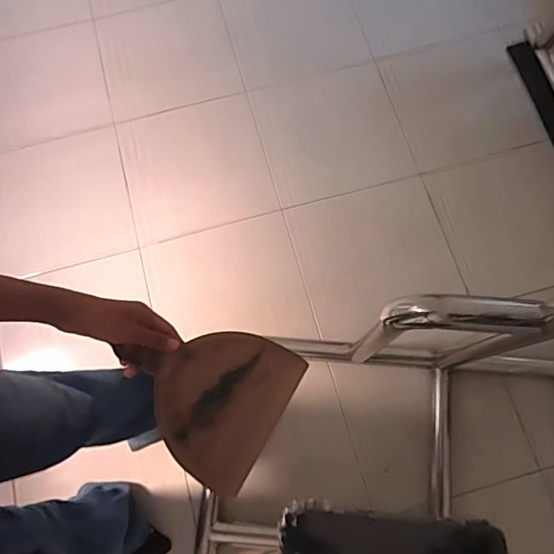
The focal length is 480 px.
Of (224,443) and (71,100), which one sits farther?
(71,100)

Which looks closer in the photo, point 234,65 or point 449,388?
point 449,388

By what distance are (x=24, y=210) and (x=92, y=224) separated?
8.87 inches

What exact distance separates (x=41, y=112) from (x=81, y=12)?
33.7 cm

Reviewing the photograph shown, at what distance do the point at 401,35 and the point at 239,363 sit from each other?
145.6 centimetres

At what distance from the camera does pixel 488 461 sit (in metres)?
1.120

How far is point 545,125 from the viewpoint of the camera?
142.5 centimetres

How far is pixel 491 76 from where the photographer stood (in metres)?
1.432

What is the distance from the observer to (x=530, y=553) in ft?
3.547

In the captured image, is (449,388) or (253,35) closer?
(449,388)

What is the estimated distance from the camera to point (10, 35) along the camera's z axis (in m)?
1.512

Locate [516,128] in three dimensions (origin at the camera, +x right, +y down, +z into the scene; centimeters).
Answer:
(72.4, -45.0, 145.7)

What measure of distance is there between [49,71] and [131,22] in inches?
12.16

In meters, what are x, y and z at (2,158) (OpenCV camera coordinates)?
(-0.820, -0.354, 1.435)

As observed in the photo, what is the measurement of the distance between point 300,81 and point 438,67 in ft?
1.371

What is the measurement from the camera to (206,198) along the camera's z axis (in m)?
1.454

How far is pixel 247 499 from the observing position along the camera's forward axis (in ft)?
3.721

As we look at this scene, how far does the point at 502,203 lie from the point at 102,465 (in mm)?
1188

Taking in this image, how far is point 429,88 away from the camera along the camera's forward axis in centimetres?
146.5

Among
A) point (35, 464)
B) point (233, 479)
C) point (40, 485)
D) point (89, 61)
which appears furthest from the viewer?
point (89, 61)

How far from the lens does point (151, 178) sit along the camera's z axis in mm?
1423

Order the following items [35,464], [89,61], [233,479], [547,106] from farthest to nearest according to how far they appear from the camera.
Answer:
[89,61] → [547,106] → [35,464] → [233,479]

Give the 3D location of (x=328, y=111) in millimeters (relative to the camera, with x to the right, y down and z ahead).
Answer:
(153, -494, 1440)
